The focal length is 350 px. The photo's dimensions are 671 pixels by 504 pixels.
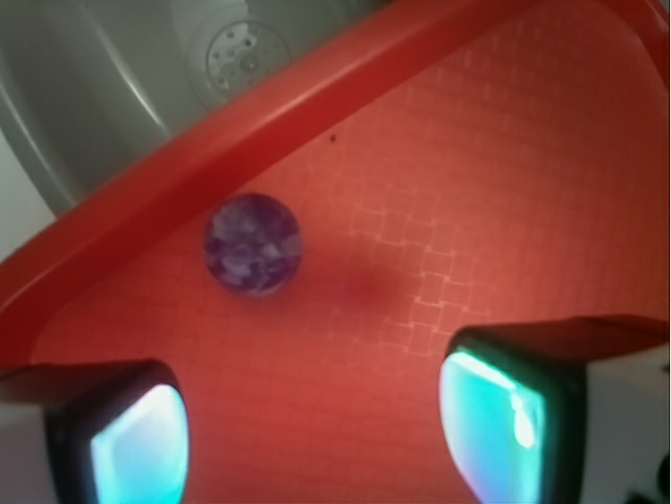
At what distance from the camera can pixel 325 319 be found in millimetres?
119

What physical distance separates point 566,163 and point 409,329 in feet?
0.28

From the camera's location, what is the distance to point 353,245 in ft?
0.39

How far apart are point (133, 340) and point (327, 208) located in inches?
3.11

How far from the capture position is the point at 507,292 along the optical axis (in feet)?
0.40

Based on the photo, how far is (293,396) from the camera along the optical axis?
120mm

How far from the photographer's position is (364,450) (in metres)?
0.12

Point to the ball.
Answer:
(253,245)

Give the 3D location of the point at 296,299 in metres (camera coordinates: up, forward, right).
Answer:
(-0.014, 0.118, -0.008)

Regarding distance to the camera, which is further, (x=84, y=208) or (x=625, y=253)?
(x=625, y=253)

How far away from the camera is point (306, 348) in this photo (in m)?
0.12

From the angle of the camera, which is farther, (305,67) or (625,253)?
(625,253)

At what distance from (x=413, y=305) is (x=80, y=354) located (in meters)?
0.12

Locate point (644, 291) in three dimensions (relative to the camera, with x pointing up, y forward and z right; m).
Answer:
(-0.014, 0.127, 0.131)

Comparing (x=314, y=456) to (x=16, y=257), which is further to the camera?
(x=314, y=456)

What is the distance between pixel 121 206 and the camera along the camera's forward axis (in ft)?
0.30

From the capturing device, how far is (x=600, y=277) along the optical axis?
125 mm
